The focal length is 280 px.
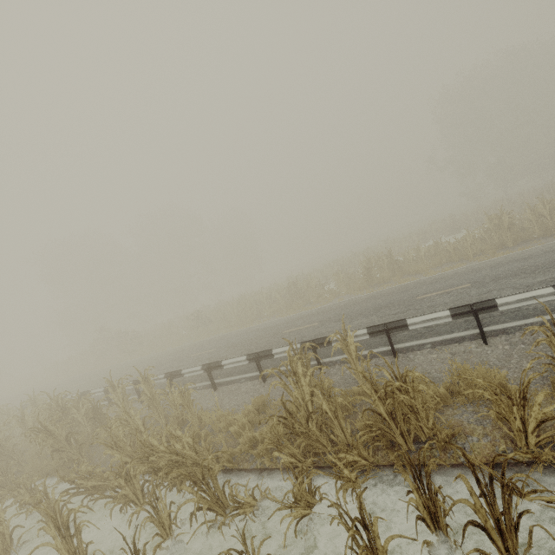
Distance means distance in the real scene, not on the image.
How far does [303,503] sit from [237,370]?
6.65m

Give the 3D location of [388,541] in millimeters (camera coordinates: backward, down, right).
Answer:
(-2865, 2726, 1142)

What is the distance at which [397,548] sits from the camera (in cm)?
381

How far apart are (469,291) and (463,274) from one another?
2643mm

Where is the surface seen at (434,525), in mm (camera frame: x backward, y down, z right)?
(-3381, 3016, 1918)

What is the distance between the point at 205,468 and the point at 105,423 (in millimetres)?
5910

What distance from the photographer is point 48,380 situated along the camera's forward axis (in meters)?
31.6

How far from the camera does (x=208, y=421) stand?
6.82 meters

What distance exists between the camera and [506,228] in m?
13.8

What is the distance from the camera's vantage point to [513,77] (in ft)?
104

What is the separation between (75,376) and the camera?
25.0 meters

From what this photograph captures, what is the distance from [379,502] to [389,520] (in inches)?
9.3

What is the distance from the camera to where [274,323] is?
51.2 feet

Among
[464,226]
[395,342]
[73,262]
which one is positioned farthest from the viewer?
[73,262]

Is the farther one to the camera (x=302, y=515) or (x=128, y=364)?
(x=128, y=364)

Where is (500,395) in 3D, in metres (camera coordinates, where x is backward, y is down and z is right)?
(-4.66, 1.99, 3.75)

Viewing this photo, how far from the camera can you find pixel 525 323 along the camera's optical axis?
635 centimetres

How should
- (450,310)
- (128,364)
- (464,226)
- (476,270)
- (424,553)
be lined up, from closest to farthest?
(424,553) → (450,310) → (476,270) → (128,364) → (464,226)

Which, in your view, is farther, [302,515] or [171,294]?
[171,294]

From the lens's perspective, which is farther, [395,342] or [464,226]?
[464,226]
